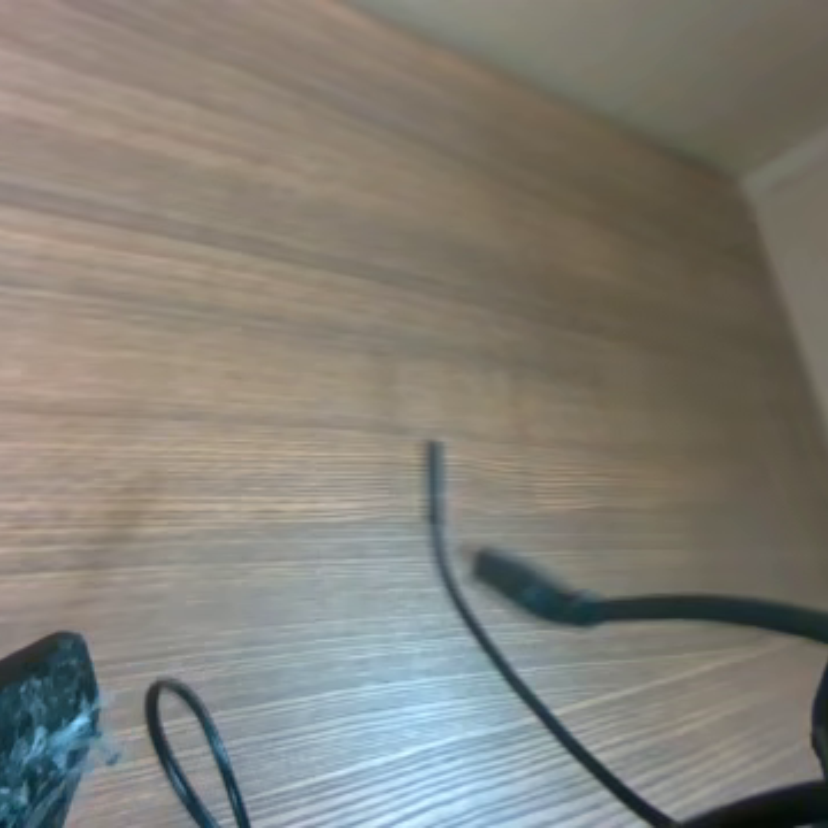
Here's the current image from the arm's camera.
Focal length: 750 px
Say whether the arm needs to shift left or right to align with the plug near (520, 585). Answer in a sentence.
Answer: Compared with the jaws, the plug near (520, 585) is off to the right.
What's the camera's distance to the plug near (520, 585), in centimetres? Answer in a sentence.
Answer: The distance from the camera to the plug near (520, 585) is 45.7 cm.
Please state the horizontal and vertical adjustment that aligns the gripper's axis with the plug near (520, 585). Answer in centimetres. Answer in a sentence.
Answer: The alignment correction needed for the plug near (520, 585) in the gripper's frame is 3.5 cm to the right and 22.2 cm down.
